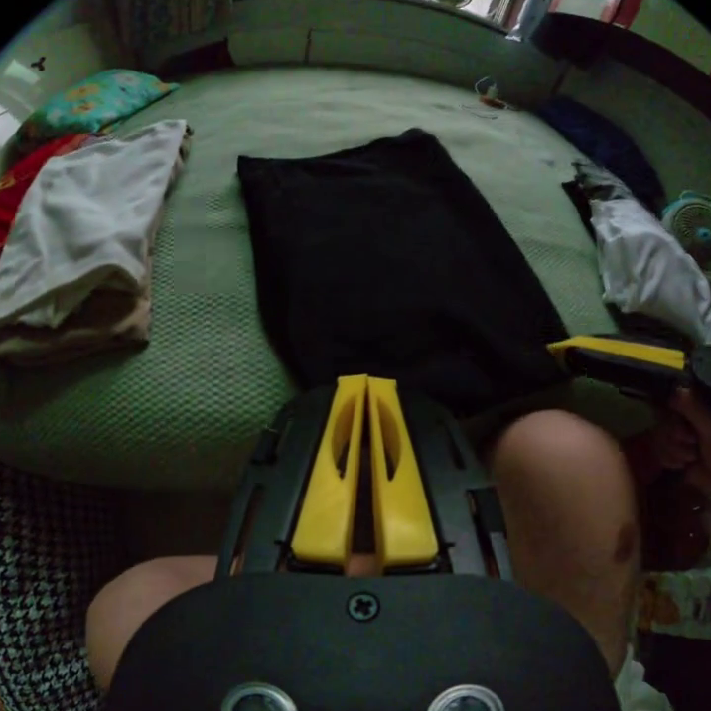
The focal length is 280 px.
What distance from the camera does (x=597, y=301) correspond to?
37.2cm

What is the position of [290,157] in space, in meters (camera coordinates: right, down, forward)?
(-0.122, -0.372, 0.447)

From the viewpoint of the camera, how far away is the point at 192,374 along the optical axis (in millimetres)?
281

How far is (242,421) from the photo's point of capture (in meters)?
0.274

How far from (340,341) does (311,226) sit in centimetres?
18.0

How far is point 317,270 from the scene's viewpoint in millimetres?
336

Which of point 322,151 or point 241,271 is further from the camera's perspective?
point 322,151

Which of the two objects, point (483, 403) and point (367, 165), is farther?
point (367, 165)

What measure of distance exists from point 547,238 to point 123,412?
71.4 cm

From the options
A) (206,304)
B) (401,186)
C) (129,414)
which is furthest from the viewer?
(401,186)

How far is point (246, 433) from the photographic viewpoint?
0.902 feet

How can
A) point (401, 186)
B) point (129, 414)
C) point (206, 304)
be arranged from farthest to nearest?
point (401, 186), point (206, 304), point (129, 414)

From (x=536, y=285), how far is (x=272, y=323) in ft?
1.195

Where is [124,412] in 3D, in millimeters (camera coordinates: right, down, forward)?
(-269, 56, 254)

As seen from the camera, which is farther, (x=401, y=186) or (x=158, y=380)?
(x=401, y=186)

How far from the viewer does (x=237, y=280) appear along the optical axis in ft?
1.084

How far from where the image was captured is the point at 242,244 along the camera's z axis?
35.4 cm

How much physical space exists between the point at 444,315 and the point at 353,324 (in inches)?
4.26

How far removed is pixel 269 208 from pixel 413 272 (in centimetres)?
22.3

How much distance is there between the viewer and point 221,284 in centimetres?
32.6

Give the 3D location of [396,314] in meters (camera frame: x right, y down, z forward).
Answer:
(0.047, -0.048, 0.317)

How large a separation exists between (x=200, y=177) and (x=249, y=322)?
0.334m

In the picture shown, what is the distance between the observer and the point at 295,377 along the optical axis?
29.0 centimetres
